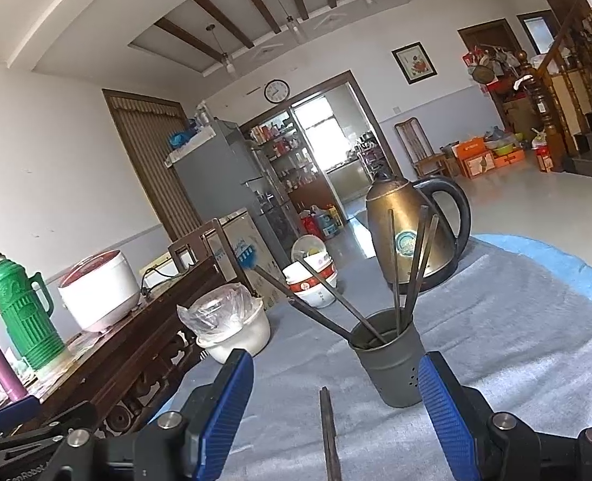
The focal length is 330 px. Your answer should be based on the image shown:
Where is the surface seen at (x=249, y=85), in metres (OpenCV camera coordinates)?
(-0.743, -2.327, 4.605)

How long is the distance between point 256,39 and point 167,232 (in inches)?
107.51

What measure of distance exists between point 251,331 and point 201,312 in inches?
4.66

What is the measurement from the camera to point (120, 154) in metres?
2.539

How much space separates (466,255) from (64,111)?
9.055 feet

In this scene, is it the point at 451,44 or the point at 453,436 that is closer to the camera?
the point at 453,436

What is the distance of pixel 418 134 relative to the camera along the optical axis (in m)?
4.420

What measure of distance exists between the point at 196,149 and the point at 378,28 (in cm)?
324.6

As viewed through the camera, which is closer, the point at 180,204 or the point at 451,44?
the point at 180,204

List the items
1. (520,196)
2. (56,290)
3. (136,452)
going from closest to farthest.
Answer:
(136,452)
(56,290)
(520,196)

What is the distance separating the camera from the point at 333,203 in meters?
4.867

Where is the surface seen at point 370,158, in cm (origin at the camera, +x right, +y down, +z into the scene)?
(110.9, -125.6, 484.6)

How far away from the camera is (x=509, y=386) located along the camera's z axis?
10.94 inches

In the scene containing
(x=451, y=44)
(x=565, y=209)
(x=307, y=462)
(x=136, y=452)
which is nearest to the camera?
(x=136, y=452)

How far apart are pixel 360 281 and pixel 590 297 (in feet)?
1.826

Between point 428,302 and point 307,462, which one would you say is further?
point 428,302

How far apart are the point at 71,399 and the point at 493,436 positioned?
0.693 metres

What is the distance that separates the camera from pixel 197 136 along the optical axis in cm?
309.1

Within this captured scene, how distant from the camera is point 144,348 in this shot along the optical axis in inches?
29.10

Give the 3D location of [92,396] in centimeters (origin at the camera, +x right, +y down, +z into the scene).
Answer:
(-42.8, 30.4, 53.4)

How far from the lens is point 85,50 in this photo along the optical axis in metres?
1.962

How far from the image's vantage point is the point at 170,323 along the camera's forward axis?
87.0 centimetres

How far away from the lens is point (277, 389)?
0.531 meters
